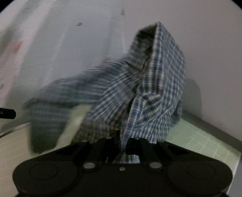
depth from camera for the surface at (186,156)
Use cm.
Its depth is about 6.0 centimeters.
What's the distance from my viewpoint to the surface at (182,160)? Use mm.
56 millimeters from the camera.
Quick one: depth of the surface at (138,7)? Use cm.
Estimated at 38.0 centimeters.
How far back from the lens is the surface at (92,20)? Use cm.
Estimated at 45.2 centimeters.
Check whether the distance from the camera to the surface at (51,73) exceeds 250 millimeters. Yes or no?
Yes.
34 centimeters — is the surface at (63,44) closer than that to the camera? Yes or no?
No.
